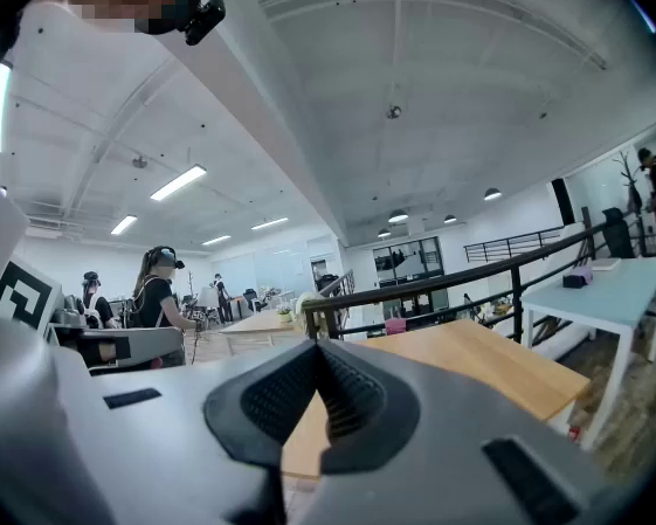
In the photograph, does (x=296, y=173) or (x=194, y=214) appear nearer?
(x=296, y=173)

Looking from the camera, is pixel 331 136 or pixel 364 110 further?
pixel 331 136

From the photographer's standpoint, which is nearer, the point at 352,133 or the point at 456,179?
the point at 352,133

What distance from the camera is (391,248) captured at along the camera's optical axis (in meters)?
7.022

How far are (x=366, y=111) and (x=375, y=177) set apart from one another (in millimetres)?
2113

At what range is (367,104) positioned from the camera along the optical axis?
2095 mm

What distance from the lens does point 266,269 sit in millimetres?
5911

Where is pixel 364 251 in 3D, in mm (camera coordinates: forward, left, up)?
(7205, -1505, 431)

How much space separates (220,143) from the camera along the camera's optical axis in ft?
7.706

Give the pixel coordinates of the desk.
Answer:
[488, 370]

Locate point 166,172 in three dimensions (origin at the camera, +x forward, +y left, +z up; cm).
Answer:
(237.7, 313.1, 173.5)

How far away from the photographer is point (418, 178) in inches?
176.47

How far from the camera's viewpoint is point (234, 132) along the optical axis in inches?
88.27

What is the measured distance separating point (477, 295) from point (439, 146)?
5301 mm

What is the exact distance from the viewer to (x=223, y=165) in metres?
2.923

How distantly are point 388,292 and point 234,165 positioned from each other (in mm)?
3735

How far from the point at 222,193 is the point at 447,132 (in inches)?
211.89

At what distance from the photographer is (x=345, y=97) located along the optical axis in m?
1.937
